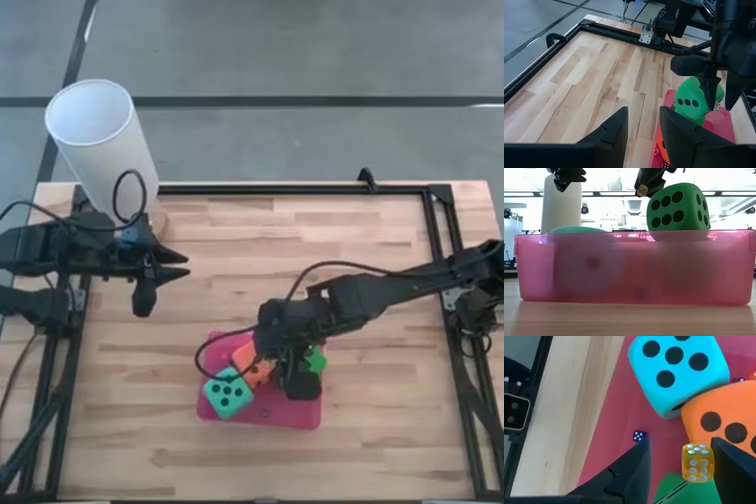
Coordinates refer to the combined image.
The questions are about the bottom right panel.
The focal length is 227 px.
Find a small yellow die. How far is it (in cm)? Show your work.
Position in the image: (697, 462)
Edges: (697, 443), (697, 482)
Apparent span = 482 - 443 = 39 px
True span ≈ 1.7 cm
Distance from the camera = focal length * true span / apparent span = 227 * 1.7 / 39 = 9.9 cm
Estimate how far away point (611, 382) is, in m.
0.302
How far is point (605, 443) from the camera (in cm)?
28.8
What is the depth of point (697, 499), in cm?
18.3
